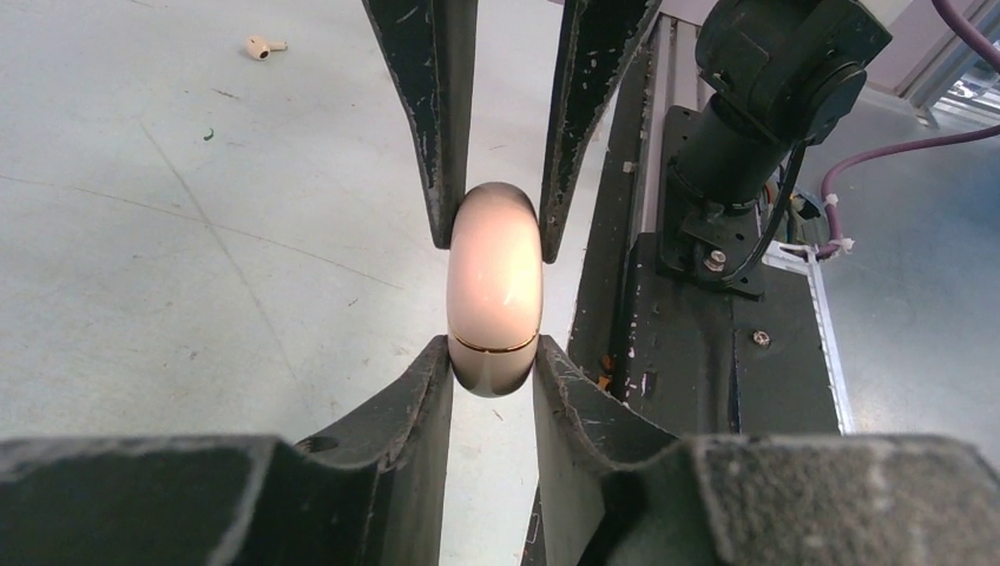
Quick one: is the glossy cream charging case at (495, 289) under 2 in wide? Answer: yes
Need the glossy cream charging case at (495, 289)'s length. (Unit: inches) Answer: 2.1 in
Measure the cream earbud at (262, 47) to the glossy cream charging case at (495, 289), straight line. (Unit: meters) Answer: 0.370 m
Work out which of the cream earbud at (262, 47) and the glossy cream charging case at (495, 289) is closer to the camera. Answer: the glossy cream charging case
